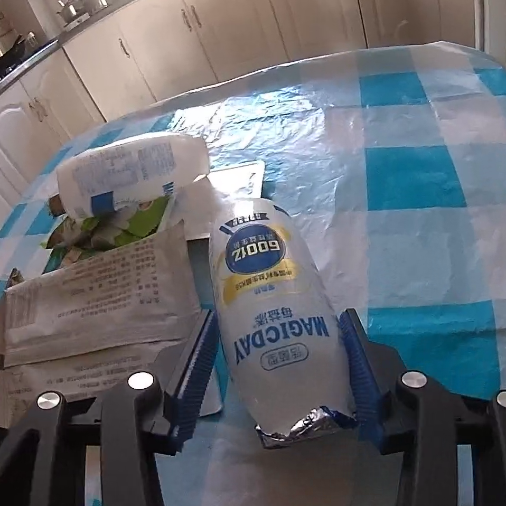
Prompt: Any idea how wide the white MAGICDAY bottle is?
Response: A grasp on the white MAGICDAY bottle requires a jaw opening of about 3.9 centimeters.

